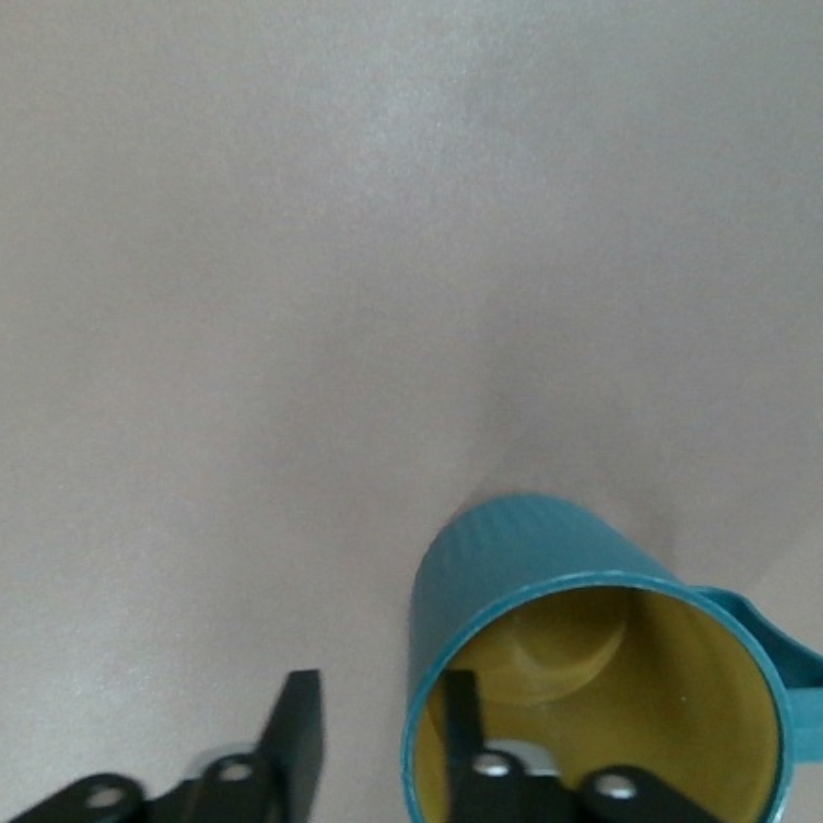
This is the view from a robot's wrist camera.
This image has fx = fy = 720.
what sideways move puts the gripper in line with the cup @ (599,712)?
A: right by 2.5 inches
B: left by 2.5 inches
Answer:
A: right by 2.5 inches
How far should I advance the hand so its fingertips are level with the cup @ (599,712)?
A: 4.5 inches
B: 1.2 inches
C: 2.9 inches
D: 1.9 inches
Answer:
D: 1.9 inches
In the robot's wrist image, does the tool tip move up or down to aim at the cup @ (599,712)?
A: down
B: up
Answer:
A: down
